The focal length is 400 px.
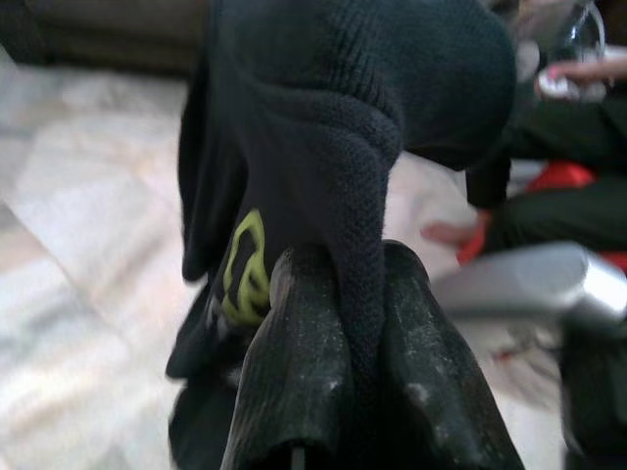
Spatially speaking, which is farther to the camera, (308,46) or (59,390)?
(59,390)

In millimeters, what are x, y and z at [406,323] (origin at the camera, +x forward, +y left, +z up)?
(61, -14, -14)

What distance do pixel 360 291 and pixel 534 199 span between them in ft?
2.944

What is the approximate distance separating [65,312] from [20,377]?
0.501 feet

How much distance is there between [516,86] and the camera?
102mm

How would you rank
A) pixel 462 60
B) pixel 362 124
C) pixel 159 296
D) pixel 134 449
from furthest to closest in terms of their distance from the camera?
pixel 159 296, pixel 134 449, pixel 462 60, pixel 362 124

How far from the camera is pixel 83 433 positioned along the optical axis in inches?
30.36

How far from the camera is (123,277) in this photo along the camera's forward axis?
3.232 ft

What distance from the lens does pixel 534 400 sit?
926 mm

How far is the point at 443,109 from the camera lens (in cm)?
9.3

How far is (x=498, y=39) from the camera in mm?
93

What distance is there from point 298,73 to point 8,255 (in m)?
1.193

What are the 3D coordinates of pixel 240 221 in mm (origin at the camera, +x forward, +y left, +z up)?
(167, 32, 5)

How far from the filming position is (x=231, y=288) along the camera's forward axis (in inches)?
7.27

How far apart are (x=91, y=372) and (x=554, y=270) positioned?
0.887 metres

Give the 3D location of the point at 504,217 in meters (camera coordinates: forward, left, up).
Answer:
(0.845, -0.401, 0.036)

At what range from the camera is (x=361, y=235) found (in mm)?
64

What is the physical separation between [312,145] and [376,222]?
0.74 inches

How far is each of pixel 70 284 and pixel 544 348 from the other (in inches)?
39.45

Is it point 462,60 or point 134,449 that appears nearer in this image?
point 462,60

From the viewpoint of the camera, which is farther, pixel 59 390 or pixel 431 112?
pixel 59 390

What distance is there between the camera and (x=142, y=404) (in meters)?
0.815

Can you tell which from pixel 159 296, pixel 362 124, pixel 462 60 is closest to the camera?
pixel 362 124
